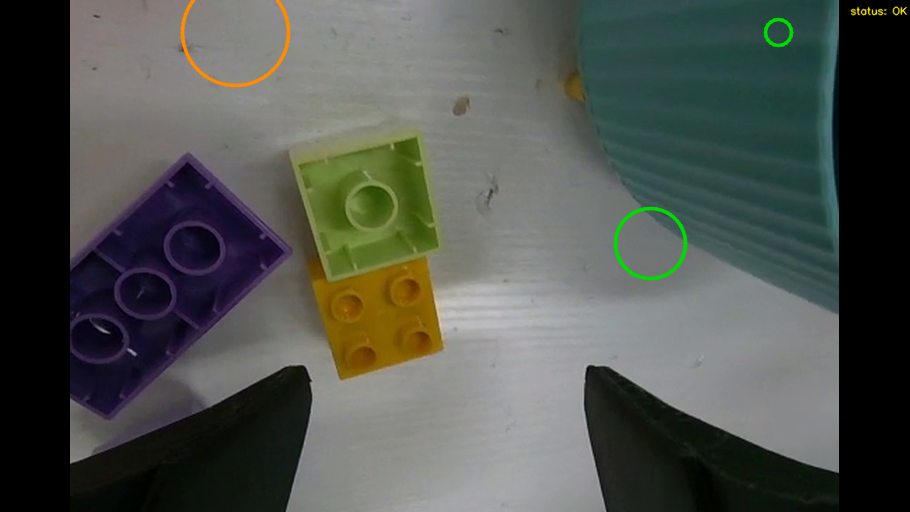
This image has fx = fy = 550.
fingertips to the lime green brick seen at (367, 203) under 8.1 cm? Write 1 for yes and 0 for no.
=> 1
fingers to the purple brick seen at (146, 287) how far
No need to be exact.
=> Estimated at 8 cm.
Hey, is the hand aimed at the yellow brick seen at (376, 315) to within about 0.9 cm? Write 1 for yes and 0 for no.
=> 0
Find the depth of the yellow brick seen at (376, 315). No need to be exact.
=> Around 15 cm.
